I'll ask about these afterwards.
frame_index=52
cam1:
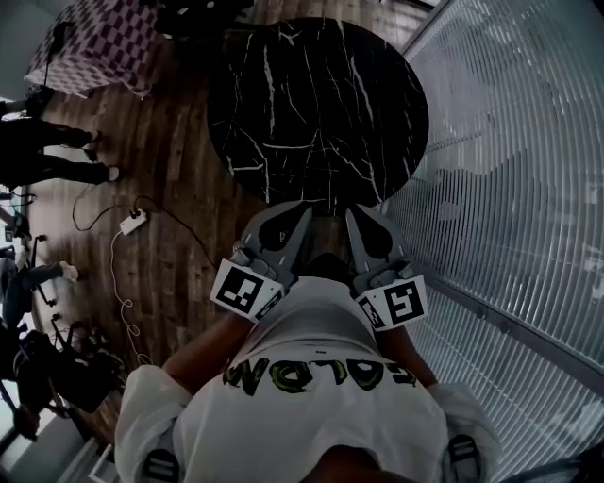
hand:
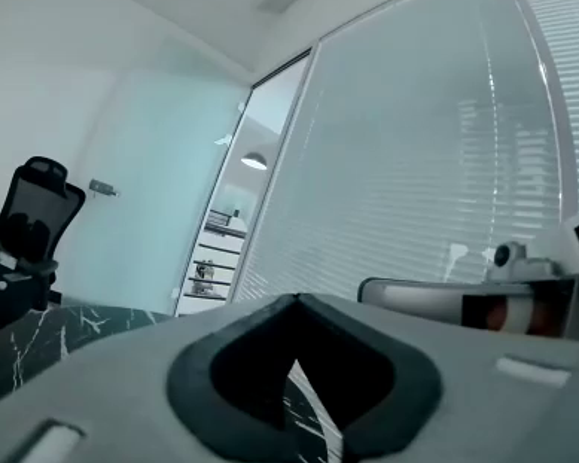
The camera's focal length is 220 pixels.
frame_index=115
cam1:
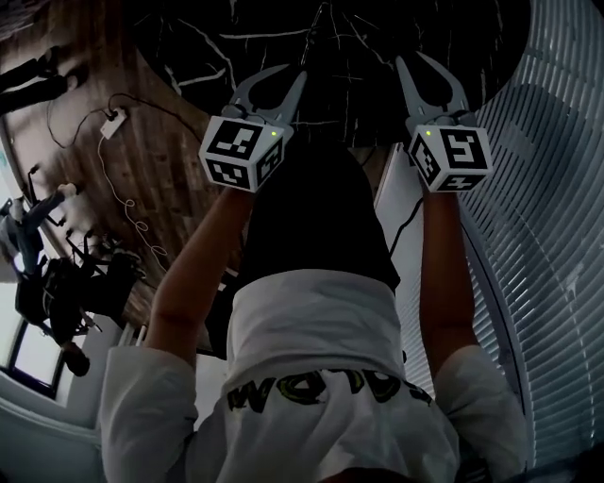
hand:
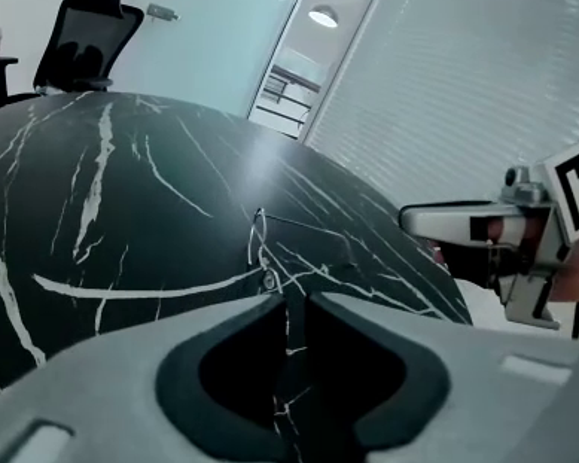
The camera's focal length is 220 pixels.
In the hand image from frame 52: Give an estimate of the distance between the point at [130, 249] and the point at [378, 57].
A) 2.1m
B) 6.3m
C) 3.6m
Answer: A) 2.1m
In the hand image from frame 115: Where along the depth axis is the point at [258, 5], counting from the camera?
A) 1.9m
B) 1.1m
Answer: B) 1.1m
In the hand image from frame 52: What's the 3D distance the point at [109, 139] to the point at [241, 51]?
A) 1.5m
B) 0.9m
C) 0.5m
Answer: A) 1.5m
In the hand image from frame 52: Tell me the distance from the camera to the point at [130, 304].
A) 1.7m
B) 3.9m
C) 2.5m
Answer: A) 1.7m
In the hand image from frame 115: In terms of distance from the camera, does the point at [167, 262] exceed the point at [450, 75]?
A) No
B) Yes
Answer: A) No
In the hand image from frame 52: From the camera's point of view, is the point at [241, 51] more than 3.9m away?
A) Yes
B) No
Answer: B) No
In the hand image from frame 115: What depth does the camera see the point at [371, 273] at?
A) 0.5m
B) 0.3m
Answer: B) 0.3m
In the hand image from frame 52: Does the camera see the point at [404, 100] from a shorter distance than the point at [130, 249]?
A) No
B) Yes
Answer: B) Yes
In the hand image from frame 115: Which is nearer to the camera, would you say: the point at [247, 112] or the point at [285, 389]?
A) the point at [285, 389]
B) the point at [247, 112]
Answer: A) the point at [285, 389]
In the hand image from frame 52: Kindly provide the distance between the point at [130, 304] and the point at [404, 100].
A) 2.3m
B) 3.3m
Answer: A) 2.3m
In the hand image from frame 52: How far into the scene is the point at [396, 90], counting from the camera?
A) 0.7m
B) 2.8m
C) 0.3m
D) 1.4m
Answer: A) 0.7m
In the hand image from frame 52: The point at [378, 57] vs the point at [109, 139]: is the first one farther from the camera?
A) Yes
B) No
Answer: B) No
